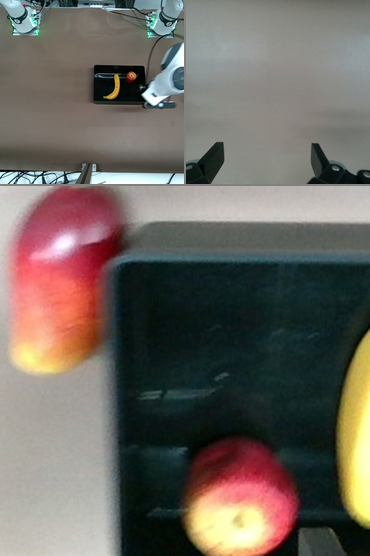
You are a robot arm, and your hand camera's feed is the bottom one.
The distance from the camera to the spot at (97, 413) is 456 millimetres.
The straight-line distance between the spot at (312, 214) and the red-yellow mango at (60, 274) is 160 millimetres.
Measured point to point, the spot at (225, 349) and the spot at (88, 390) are 98 millimetres apart.
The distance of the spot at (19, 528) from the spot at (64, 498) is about 46 millimetres.
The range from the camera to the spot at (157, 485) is 482 millimetres.
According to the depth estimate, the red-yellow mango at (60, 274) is 351 millimetres from the camera.
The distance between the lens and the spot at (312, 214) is 395 millimetres.
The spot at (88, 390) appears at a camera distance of 448 millimetres.
